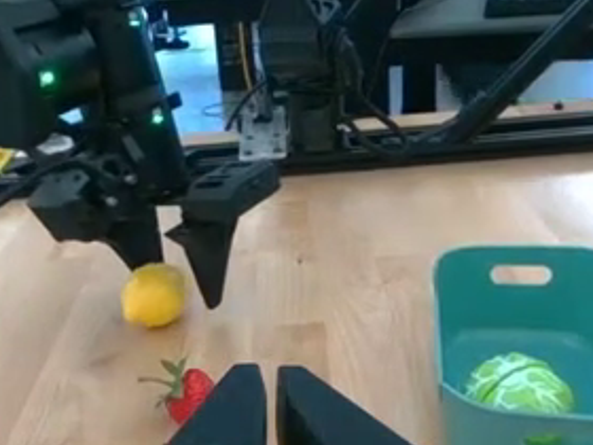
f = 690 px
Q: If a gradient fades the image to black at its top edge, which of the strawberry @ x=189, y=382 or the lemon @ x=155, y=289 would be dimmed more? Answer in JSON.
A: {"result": "the lemon"}
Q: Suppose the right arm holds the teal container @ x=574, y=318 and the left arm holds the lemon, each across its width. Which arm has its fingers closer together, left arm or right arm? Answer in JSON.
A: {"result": "left arm"}
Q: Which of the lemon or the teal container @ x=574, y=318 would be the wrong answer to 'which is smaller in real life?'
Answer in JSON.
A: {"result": "the teal container"}
